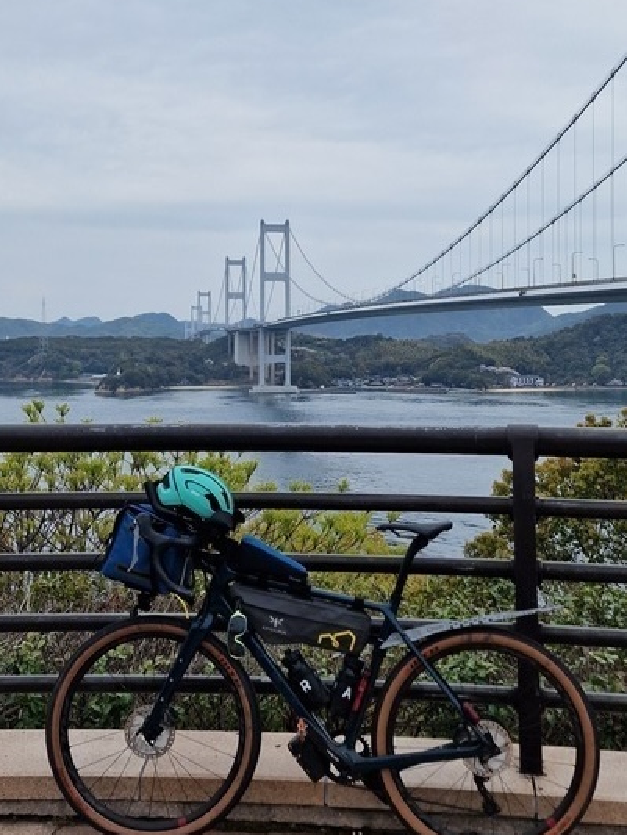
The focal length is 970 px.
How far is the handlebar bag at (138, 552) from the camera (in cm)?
230.5
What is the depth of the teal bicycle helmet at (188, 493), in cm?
229.9
